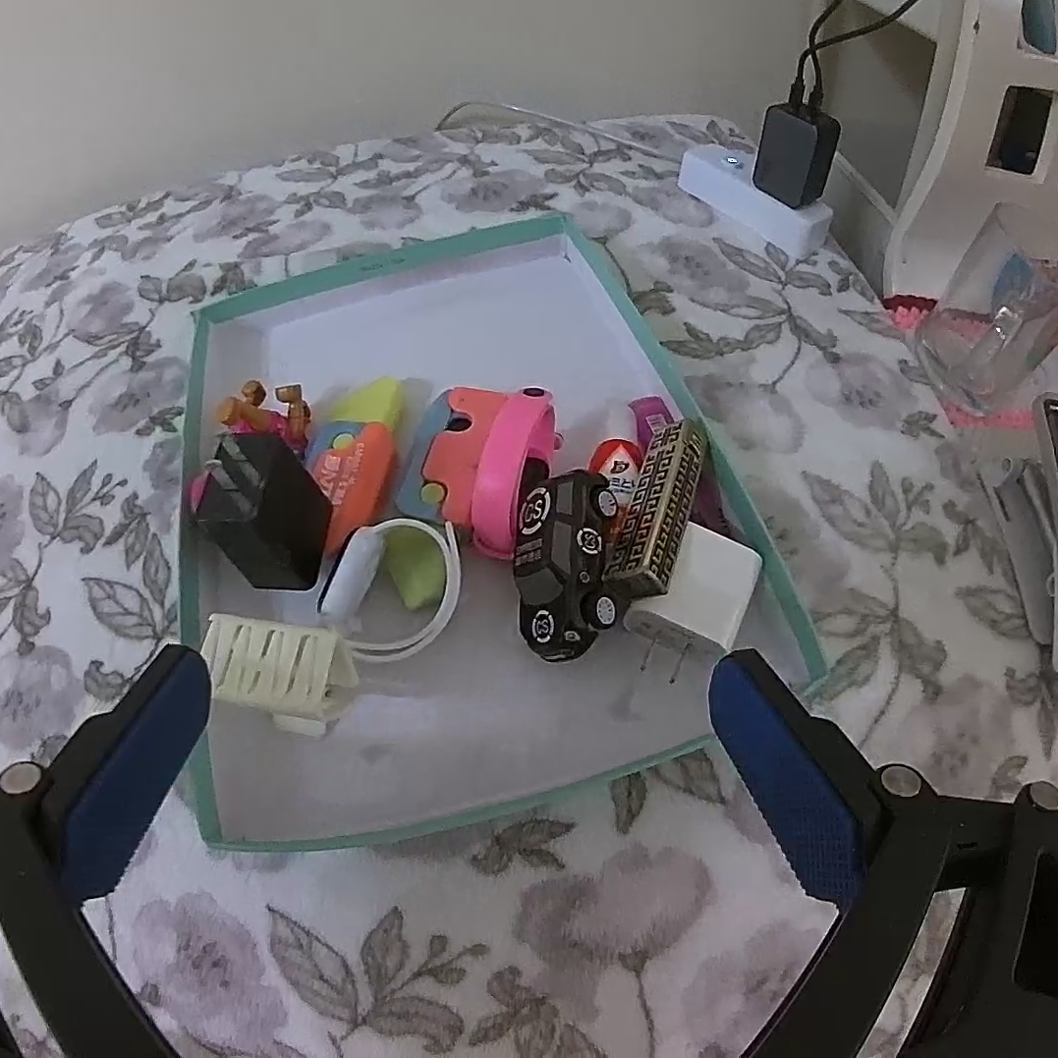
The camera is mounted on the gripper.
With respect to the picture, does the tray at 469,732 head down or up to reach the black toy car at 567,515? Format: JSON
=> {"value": "up"}
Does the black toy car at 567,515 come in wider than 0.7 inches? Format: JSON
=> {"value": true}
